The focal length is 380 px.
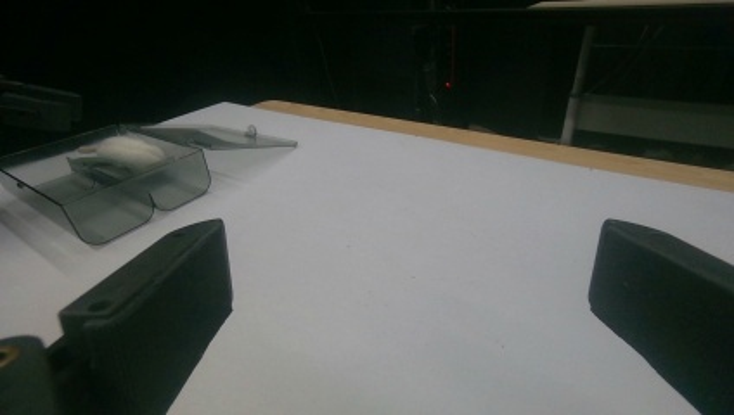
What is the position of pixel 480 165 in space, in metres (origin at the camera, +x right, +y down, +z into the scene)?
(0.119, -0.044, 0.395)

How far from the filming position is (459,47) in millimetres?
2002

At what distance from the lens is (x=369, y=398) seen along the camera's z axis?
0.182 metres

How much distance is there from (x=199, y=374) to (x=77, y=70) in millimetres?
879

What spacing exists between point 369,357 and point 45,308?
0.222 metres

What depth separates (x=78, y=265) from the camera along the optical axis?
11.40 inches

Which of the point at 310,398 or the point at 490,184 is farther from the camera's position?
the point at 490,184

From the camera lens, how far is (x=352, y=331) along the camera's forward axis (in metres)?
0.218

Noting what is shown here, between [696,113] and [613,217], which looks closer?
[613,217]

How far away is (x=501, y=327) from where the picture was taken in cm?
21.3

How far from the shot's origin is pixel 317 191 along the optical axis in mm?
371

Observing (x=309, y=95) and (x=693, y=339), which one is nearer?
(x=693, y=339)

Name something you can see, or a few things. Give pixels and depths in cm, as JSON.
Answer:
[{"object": "table", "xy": [414, 225], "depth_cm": 30.6}]

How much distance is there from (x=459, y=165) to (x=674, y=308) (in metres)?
0.337

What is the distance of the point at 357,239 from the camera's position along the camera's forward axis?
29.6 centimetres

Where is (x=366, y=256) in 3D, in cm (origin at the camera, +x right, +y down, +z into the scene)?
(0.0, 3.6, 27.7)

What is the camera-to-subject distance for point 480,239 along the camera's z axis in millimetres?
285

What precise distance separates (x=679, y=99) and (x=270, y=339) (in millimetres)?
1955
